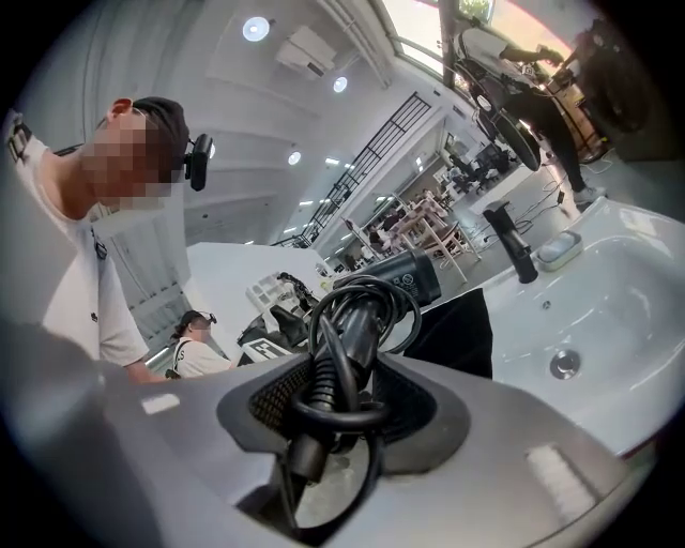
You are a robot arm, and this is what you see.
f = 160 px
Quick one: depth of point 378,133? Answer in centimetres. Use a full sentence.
From the viewpoint of this photo, point 378,133 is 456.4 cm away.
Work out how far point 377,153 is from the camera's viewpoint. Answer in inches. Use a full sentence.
The estimated depth of point 377,153 from the camera is 197.5 in.
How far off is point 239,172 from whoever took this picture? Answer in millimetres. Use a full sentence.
Measured from the camera, point 239,172 is 4426 mm away.
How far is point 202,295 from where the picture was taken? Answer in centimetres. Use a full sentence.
Point 202,295 lies at roughly 222.8 cm from the camera.
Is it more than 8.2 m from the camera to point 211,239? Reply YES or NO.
NO
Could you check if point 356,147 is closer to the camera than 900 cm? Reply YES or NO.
YES
